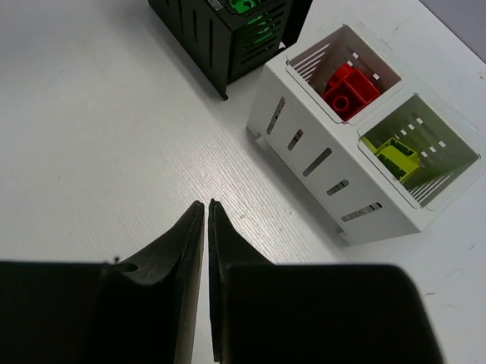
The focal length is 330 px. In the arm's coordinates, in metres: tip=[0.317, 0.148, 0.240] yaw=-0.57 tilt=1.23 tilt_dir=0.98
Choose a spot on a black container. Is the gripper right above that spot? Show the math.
Black container: at (195, 27)
Going straight down, the gripper lands at: (202, 256)
Offset right in the picture ≈ -0.015 m
Offset up in the picture ≈ 0.240 m
Picture right, in the arm's axes = (cos(yaw), sin(yaw)) = (cos(-0.57), sin(-0.57)) = (0.842, -0.540)
Picture up, in the arm's axes = (-sin(yaw), cos(yaw)) = (0.540, 0.842)
Move = offset right × picture right + offset up × picture up = -0.015 × (0.842, -0.540) + 0.240 × (0.540, 0.842) = (0.117, 0.210) m
New position = tip + move = (0.317, 0.148) + (0.117, 0.210) = (0.434, 0.358) m
Distance to move = √(0.117² + 0.210²) = 0.240 m
Lined up (within 0.02 m)? 0.240 ≥ 0.02, so no
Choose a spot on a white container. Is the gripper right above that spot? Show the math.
White container: at (304, 146)
Going straight down, the gripper lands at: (202, 256)
Offset right in the picture ≈ 0.096 m
Offset up in the picture ≈ 0.098 m
Picture right, in the arm's axes = (cos(yaw), sin(yaw)) = (cos(-0.57), sin(-0.57)) = (0.842, -0.540)
Picture up, in the arm's axes = (-sin(yaw), cos(yaw)) = (0.540, 0.842)
Move = offset right × picture right + offset up × picture up = 0.096 × (0.842, -0.540) + 0.098 × (0.540, 0.842) = (0.134, 0.031) m
New position = tip + move = (0.317, 0.148) + (0.134, 0.031) = (0.451, 0.179) m
Distance to move = √(0.134² + 0.031²) = 0.138 m
Lined up (within 0.02 m)? 0.138 ≥ 0.02, so no
